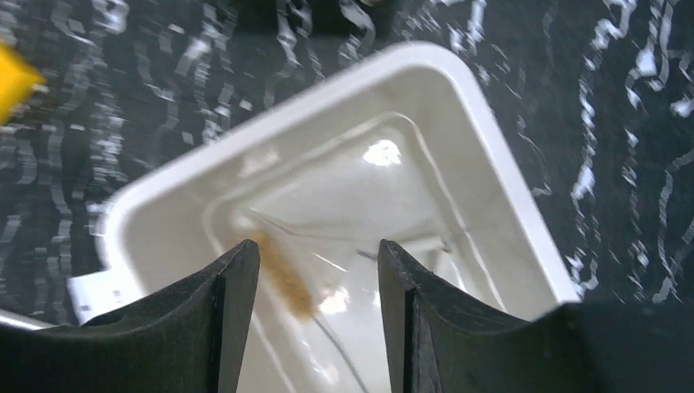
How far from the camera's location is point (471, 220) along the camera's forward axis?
29.6 cm

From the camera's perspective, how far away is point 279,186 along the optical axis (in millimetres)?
342

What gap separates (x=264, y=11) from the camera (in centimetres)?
34.2

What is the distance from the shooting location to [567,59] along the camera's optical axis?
339 millimetres

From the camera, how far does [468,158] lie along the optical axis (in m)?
0.233

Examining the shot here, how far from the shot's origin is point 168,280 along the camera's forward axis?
228 mm

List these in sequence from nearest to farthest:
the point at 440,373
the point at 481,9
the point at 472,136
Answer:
the point at 440,373
the point at 472,136
the point at 481,9

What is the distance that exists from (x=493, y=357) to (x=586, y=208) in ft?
1.156

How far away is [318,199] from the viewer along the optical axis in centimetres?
34.4

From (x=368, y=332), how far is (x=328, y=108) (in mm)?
222

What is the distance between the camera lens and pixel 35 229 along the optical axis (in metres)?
0.356

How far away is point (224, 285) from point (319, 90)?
127 mm

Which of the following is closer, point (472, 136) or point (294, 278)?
point (472, 136)

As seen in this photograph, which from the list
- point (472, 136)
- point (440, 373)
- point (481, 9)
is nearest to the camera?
point (440, 373)

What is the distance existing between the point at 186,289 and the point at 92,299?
13.23 inches

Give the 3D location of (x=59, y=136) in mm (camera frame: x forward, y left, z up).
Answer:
(351, 261, 55)

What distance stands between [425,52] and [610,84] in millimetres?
233

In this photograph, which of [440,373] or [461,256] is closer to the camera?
[440,373]

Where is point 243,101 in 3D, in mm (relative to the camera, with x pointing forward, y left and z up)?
(346, 91, 83)

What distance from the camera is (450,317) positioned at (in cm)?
7.3

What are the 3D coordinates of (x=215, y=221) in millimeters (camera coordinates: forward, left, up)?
(306, 102, -19)

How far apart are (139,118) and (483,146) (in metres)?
0.297
